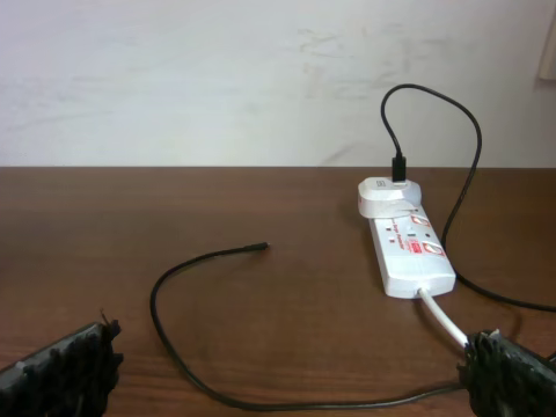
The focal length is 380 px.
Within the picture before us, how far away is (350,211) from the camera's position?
0.486 metres

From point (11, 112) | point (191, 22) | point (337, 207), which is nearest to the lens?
point (337, 207)

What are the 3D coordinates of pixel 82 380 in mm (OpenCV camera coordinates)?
(-43, 38, 84)

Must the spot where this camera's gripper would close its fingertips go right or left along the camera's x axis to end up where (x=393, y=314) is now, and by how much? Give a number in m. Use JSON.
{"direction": "right", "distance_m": 0.098}

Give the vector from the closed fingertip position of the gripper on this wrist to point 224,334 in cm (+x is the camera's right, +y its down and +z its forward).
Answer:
(-4.9, 7.1, 22.3)

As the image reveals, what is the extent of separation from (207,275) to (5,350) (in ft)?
0.575

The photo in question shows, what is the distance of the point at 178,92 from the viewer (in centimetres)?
58.3

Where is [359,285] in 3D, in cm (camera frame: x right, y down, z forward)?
(8.0, 7.5, 36.2)

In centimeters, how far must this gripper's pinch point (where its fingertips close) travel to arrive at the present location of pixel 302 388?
20.0

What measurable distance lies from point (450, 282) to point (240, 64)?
41.3 cm

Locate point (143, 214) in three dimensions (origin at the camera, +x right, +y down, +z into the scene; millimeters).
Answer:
(-177, 8, 502)

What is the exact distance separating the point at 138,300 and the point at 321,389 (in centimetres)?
19.1

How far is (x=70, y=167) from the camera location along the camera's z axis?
662 mm

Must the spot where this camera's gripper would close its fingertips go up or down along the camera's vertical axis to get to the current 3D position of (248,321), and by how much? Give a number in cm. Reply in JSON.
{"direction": "down", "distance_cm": 6.4}

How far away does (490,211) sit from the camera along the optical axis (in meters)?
0.470

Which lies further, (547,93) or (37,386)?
(547,93)

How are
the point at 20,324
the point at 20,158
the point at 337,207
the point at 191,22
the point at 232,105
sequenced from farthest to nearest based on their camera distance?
the point at 20,158 > the point at 232,105 > the point at 191,22 > the point at 337,207 > the point at 20,324

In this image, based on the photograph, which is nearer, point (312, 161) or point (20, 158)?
point (312, 161)

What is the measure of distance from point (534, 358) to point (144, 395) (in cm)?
27.0

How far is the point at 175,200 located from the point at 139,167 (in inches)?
6.19

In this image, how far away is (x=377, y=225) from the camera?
40.9cm

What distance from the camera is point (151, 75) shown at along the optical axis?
575mm

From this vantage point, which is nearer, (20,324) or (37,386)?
(37,386)

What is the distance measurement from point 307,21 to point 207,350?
17.33 inches

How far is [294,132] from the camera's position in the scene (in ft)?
1.957

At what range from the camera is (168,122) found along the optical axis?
1.999 feet

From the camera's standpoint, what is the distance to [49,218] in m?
0.508
